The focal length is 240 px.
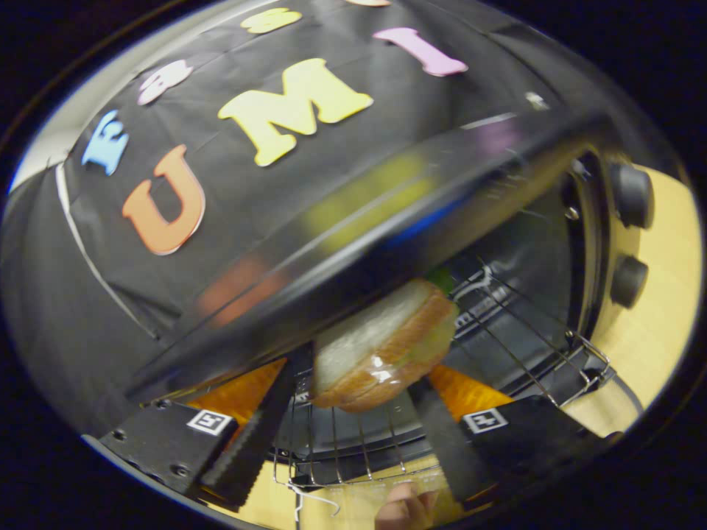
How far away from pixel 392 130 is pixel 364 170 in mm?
142

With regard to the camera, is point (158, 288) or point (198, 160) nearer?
point (198, 160)

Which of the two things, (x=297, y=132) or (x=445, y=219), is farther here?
(x=297, y=132)

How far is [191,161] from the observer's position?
0.494m

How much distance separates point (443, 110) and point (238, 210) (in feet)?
2.000

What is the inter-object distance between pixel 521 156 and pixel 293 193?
21.67 inches

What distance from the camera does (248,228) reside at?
561 millimetres

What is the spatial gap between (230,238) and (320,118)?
417 millimetres

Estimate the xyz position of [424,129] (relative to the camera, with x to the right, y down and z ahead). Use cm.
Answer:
(17.5, -38.7, 48.8)

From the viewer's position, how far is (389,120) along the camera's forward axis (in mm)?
484

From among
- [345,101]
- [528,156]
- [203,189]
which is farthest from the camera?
[203,189]

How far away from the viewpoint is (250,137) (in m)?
0.494

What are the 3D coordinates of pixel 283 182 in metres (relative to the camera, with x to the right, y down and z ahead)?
(-0.167, -0.231, 0.535)

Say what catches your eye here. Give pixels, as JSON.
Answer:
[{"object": "white-bread sandwich", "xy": [383, 347]}, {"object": "black toaster oven", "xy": [602, 242]}]

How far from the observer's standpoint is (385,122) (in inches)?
19.18

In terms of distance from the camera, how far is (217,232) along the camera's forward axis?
555 millimetres

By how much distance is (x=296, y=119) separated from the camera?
485 millimetres

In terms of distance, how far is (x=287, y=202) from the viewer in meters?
0.551
